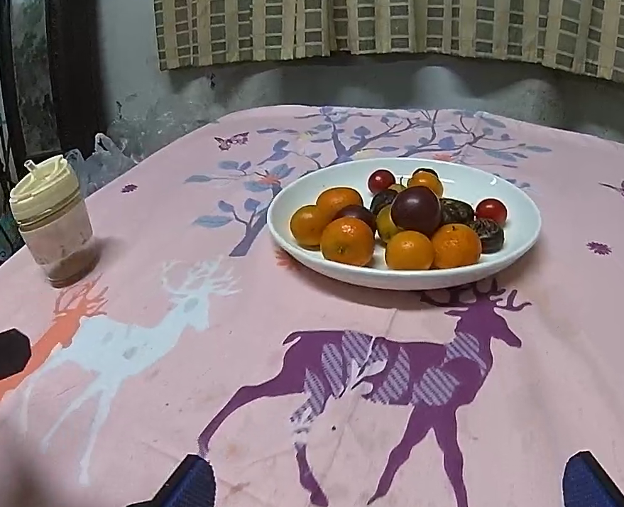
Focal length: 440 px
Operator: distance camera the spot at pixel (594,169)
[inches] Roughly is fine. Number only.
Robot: 21
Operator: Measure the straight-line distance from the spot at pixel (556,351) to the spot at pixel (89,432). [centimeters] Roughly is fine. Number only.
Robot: 33
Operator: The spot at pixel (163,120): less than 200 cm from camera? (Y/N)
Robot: Y
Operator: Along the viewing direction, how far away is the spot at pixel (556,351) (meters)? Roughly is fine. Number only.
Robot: 0.26
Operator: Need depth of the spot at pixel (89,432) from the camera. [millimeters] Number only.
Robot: 254
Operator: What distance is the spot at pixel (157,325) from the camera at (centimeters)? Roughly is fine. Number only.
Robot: 34
